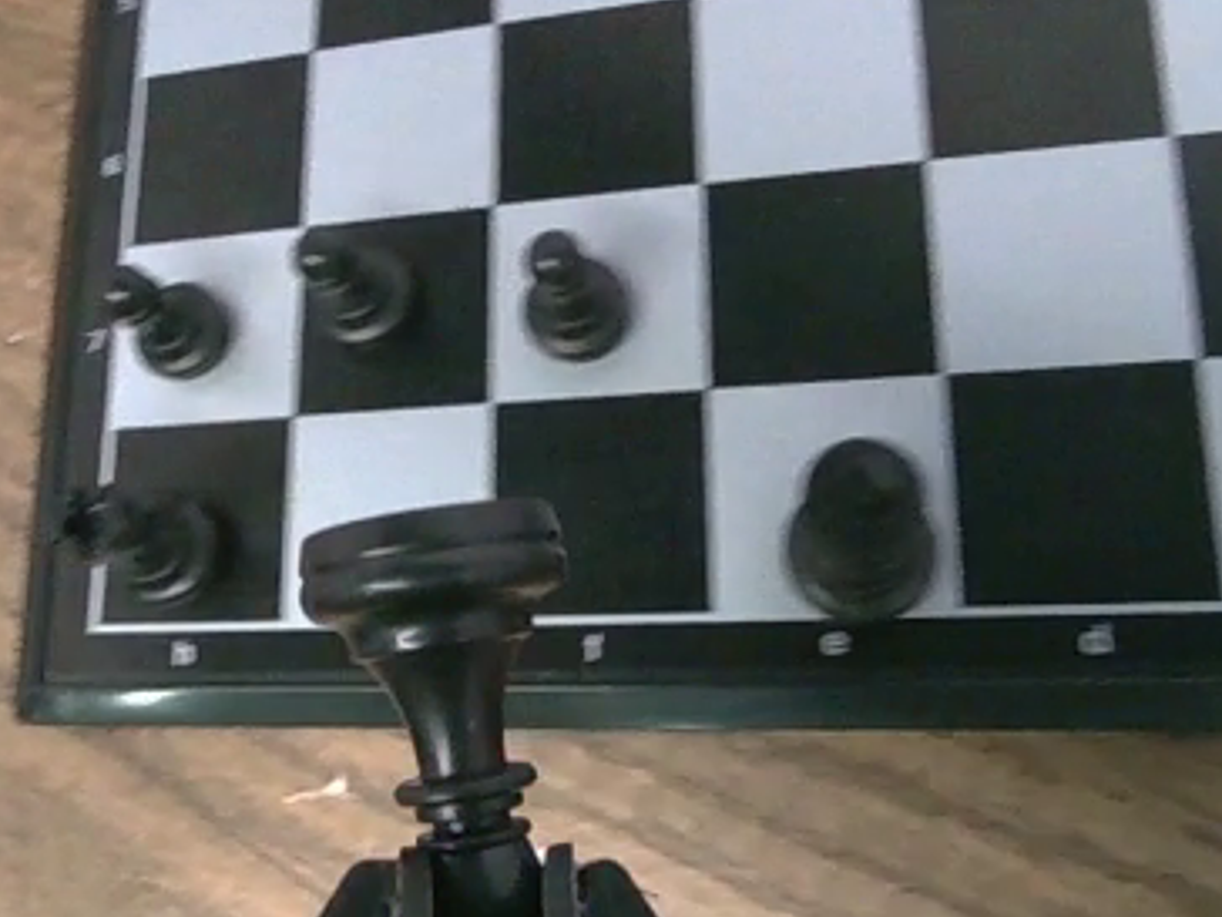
<question>Looking at the glossy black pawn @ (861, 532), how wide is it in centimeters? Format: JSON</question>
<answer>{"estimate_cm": 1.8}</answer>
<question>What is the true 3D distance from the glossy black pawn @ (861, 532) to the board @ (1018, 62) in centimeters? Format: JSON</question>
<answer>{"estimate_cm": 7.7}</answer>
